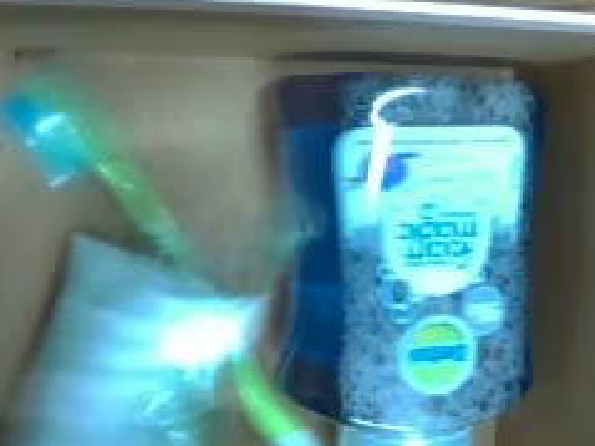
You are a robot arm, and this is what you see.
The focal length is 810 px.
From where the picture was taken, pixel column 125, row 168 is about 256 mm away.
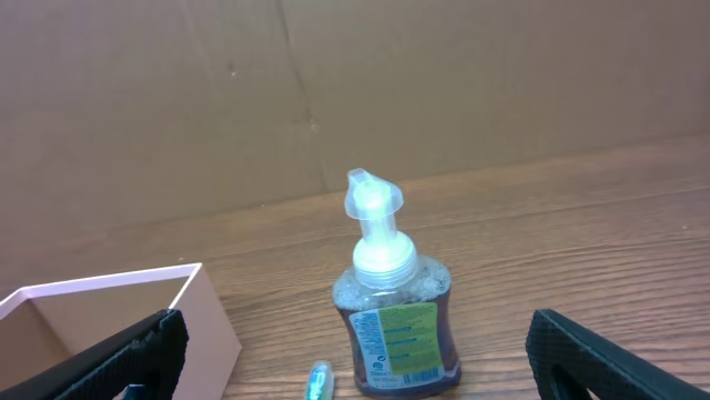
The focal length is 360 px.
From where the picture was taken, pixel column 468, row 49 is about 528 mm away.
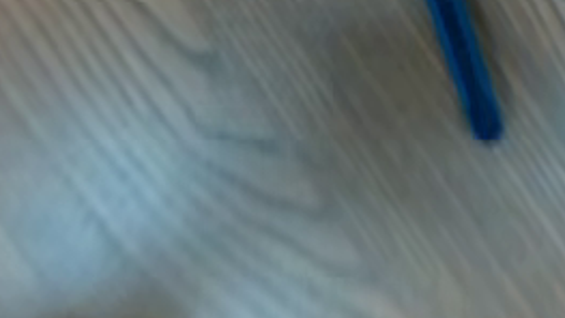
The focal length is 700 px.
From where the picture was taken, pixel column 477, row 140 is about 234 mm away.
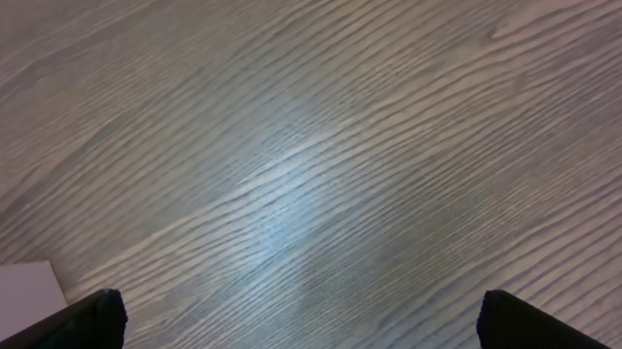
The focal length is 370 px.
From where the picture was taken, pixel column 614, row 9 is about 355 mm away.
